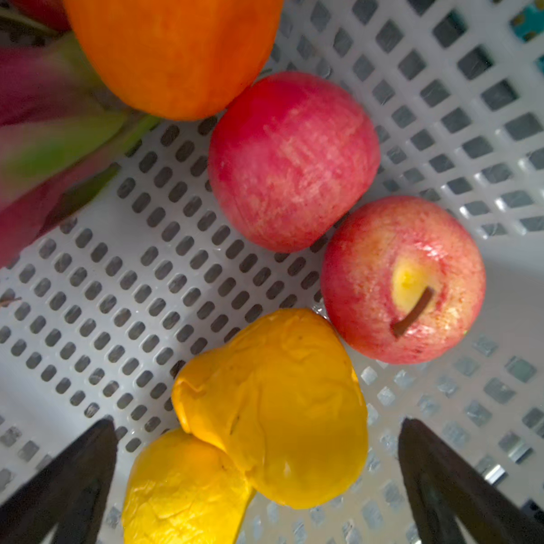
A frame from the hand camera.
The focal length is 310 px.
If the photo is rotated 180 degrees, on which side of the orange seen at column 176, row 55 does the red apple seen at column 403, row 282 appear, left or right?
=> left
Loading items starting from the right side of the image, is the orange seen at column 176, row 55 loaded before or after the yellow fruit seen at column 267, row 395?
=> after
Suppose a calibration error shifted a marker from the yellow fruit seen at column 267, row 395 to the red apple seen at column 403, row 282. In which direction is the shift, right or left?
=> right
Suppose the image is mirrored top-to-bottom; is the orange seen at column 176, row 55 then positioned lower in it than the red apple seen at column 403, row 282?
=> yes
